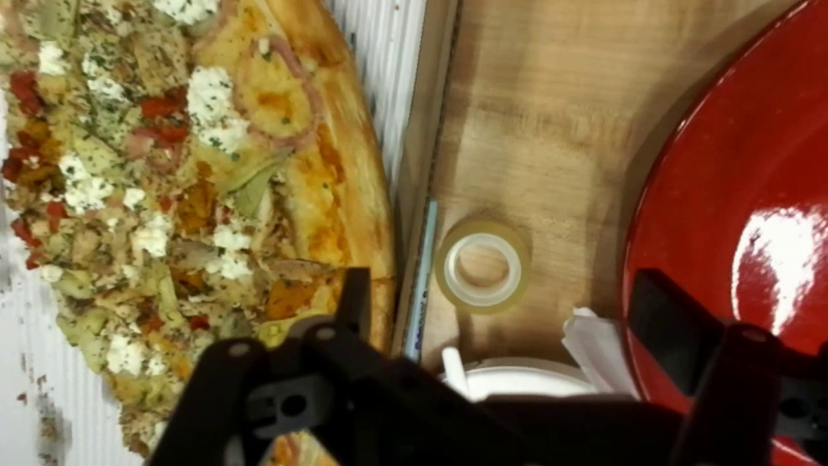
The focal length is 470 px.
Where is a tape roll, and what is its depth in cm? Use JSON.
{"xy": [481, 299], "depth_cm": 23.3}
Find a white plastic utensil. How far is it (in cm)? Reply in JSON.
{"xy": [453, 363], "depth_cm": 23.3}
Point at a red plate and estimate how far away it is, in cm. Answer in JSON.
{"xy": [728, 228], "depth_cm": 20.6}
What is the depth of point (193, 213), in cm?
24.3
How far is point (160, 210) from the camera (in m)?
0.247
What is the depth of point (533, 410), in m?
0.091
